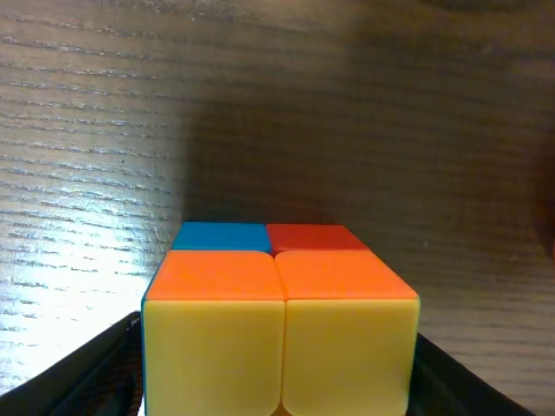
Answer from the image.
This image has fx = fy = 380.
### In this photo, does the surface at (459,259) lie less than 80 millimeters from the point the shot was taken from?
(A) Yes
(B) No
(B) No

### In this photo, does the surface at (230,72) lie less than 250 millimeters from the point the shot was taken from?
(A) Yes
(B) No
(A) Yes

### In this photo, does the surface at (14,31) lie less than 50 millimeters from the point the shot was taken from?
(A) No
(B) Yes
(A) No

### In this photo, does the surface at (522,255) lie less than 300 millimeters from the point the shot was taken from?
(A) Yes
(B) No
(A) Yes

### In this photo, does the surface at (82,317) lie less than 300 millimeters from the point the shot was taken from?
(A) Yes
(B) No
(A) Yes

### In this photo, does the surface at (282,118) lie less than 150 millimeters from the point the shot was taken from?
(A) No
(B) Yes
(B) Yes

